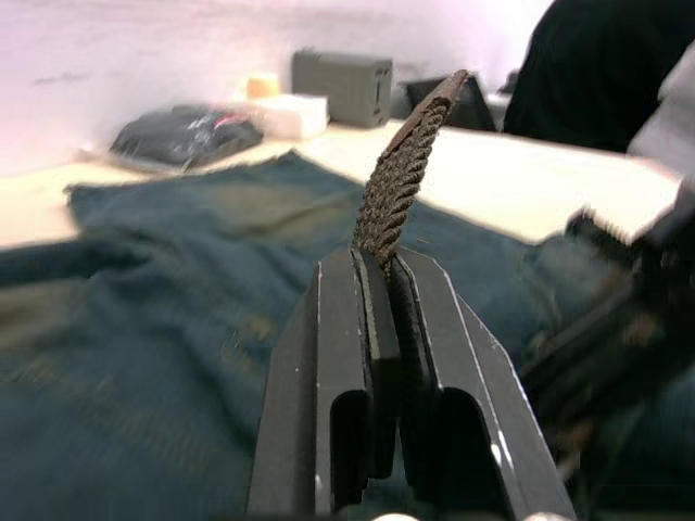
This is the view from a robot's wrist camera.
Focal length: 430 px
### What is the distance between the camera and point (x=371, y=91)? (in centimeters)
75.0 cm

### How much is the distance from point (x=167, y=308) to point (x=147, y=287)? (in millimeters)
24 mm

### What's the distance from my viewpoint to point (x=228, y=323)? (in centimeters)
25.2 cm

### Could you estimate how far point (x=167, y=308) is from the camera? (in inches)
10.2 in

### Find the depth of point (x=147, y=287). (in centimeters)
26.9 cm

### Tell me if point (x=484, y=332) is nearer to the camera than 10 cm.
yes

